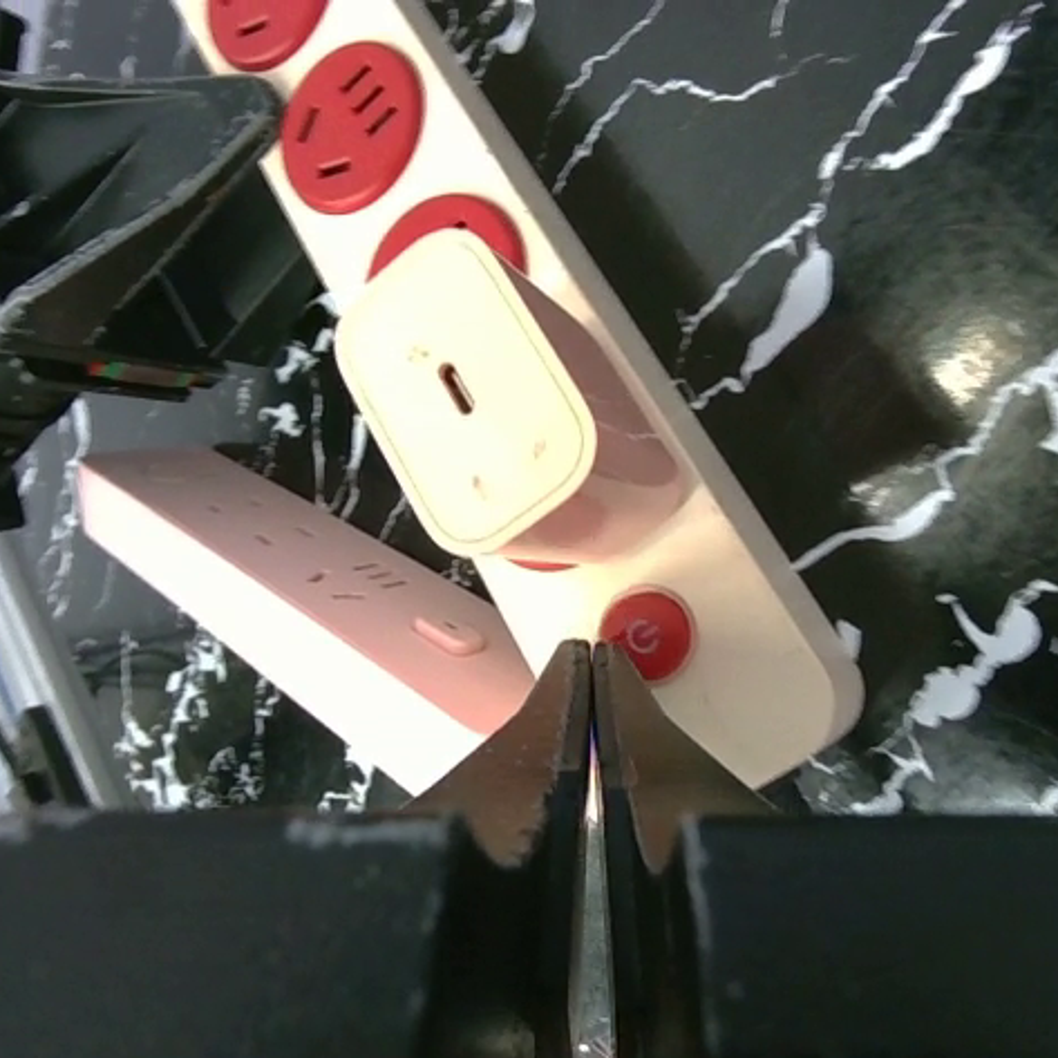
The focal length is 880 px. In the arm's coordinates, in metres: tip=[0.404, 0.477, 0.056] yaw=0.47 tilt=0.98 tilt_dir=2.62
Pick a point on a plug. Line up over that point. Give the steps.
Plug: pixel (515, 437)
Going straight down, the gripper lands at: (723, 621)
Error right in the picture ≈ 0.013 m (as if seen from straight overhead; perspective puts the point's pixel left of the landing spot)
Error up in the picture ≈ 0.037 m
Picture right, in the arm's axes = (cos(yaw), sin(yaw)) = (cos(0.47), sin(0.47)) = (0.892, 0.453)
Picture up, in the arm's axes = (-sin(yaw), cos(yaw)) = (-0.453, 0.892)
Move = error right × picture right + error up × picture up = 0.013 × (0.892, 0.453) + 0.037 × (-0.453, 0.892) = (-0.005, 0.039) m
Target = tip + move = (0.404, 0.477) + (-0.005, 0.039) = (0.399, 0.516) m
Distance to move = √((-0.005)² + 0.039²) = 0.039 m
Already lined up (within 0.02 m)? 0.039 ≥ 0.02, so no
